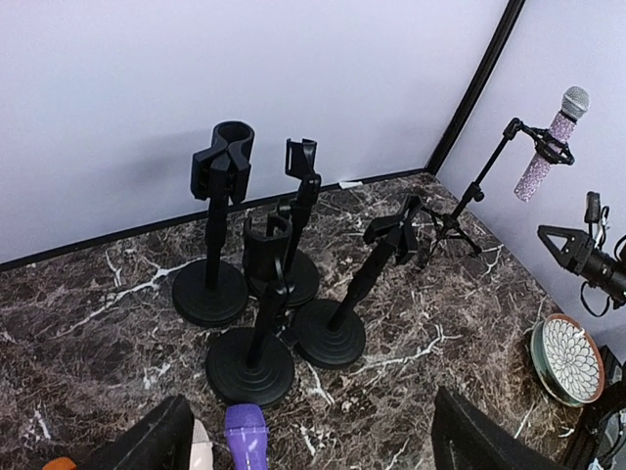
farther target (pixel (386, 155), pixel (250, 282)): Pixel (386, 155).
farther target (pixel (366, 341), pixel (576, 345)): Pixel (576, 345).
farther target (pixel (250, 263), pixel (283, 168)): Pixel (283, 168).
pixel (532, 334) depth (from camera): 53.1 cm.
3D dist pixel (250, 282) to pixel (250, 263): 20.5 cm.
